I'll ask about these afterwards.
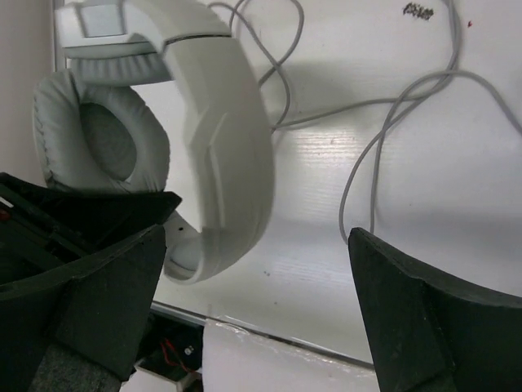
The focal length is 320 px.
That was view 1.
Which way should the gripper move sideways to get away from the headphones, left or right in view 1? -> right
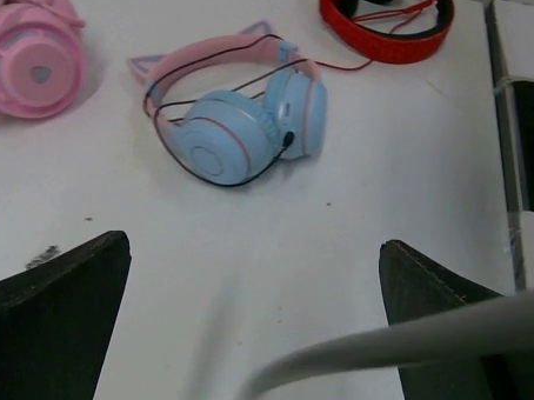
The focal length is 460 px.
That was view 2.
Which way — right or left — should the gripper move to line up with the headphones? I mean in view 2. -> left
